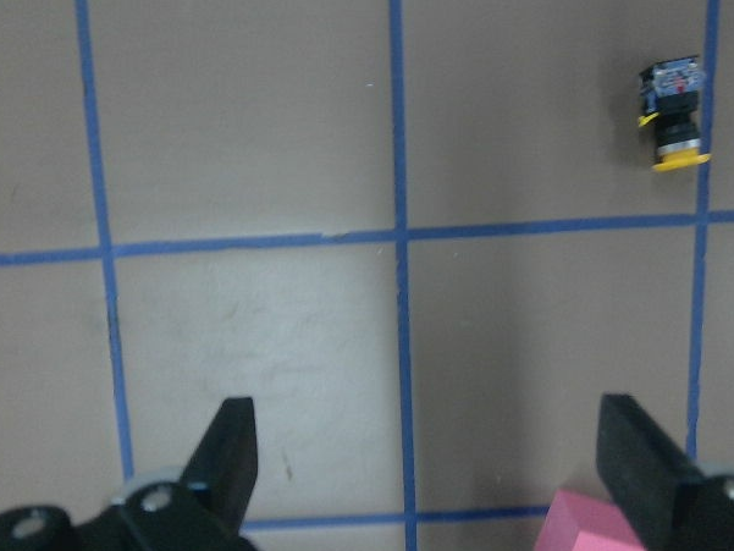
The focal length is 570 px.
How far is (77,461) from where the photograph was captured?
1.626ft

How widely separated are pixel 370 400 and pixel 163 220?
223mm

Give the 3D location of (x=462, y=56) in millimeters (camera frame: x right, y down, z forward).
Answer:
(73, -167, 433)

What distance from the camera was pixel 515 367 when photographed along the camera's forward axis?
469 mm

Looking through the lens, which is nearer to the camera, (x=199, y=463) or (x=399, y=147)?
(x=199, y=463)

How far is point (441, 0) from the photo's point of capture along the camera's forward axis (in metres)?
0.428

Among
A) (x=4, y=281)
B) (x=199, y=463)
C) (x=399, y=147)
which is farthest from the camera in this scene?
(x=4, y=281)

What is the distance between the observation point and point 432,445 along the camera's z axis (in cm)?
48.2

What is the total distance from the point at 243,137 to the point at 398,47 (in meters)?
0.138

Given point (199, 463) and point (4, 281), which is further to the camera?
point (4, 281)

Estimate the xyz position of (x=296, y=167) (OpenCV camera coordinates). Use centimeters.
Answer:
(-5.6, -8.5, 45.1)

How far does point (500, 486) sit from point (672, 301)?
8.28 inches

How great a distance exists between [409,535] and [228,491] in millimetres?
420

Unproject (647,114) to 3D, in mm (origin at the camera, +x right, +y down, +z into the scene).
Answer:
(211, -121, 421)

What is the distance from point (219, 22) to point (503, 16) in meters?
0.216

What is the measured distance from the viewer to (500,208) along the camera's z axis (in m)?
0.450

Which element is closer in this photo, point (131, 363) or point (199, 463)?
point (199, 463)

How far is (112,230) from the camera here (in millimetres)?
464

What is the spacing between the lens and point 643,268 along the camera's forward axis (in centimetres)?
45.2

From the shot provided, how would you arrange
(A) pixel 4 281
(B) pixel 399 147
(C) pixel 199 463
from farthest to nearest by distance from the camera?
(A) pixel 4 281, (B) pixel 399 147, (C) pixel 199 463

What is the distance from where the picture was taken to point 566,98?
1.428 feet

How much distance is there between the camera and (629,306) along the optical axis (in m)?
0.457

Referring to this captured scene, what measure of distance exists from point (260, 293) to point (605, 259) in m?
0.279
